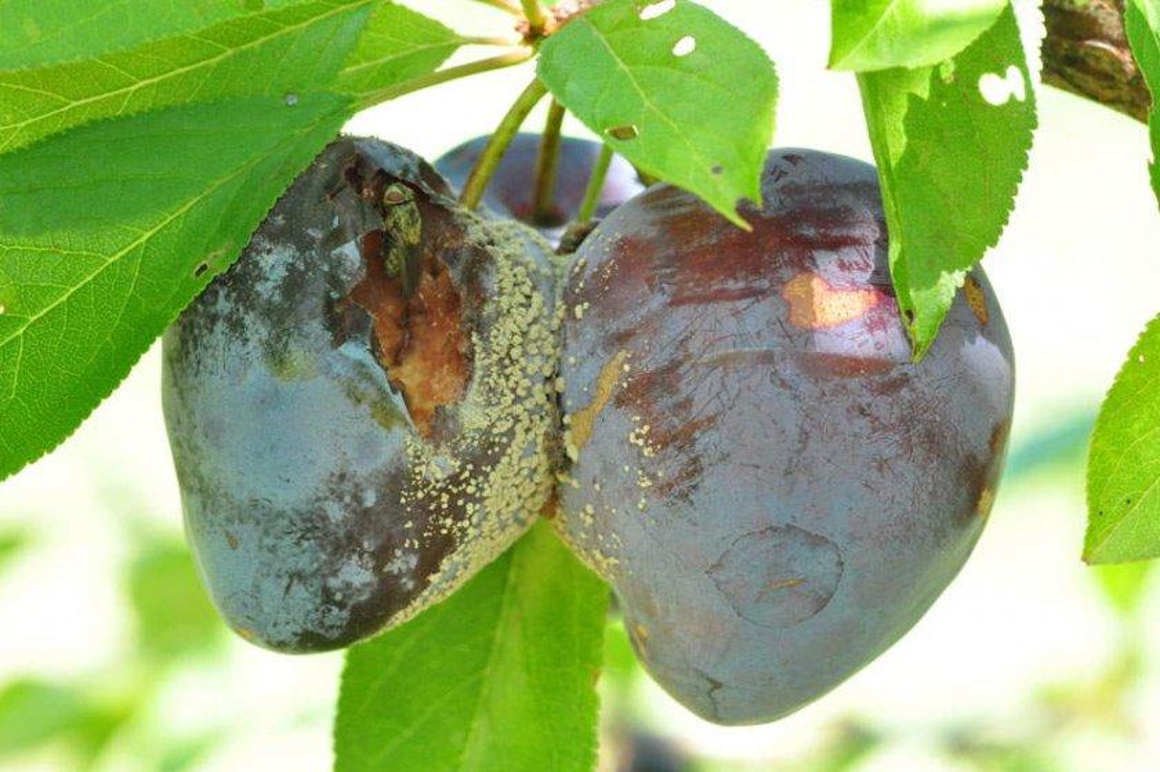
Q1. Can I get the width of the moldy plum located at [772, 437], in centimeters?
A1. 4.0 cm, roughly.

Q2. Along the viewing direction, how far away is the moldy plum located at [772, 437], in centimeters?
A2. Around 19.3 cm.

